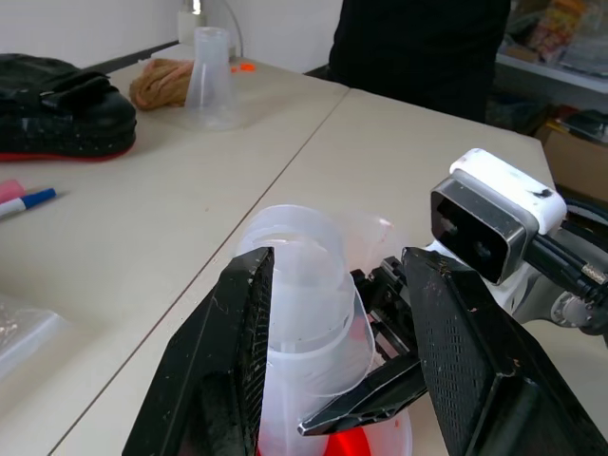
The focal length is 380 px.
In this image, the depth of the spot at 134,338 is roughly 286 millimetres.
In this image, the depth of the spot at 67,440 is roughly 229 millimetres.
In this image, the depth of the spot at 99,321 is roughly 292 millimetres.
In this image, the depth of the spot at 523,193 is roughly 141 millimetres.
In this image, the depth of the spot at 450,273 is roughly 79 millimetres.
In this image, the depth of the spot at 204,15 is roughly 731 millimetres.
